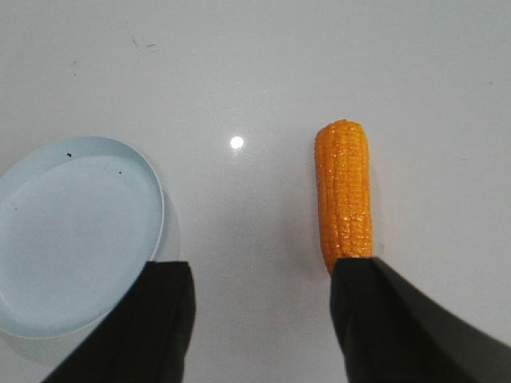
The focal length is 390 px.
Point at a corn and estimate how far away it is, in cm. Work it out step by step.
Position in the image: (343, 194)
Endpoints: (318, 197), (369, 195)
Size in pixels = √((369 - 318)² + (197 - 195)²) = 51 px
Real size ≈ 3.9 cm
Depth = focal length · real size / size in pixels = 390 · 3.9 / 51 = 29.8 cm
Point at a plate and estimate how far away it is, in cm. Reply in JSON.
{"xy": [48, 240], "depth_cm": 37.1}
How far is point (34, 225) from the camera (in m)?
0.380
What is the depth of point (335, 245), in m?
0.290
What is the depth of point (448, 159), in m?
0.341
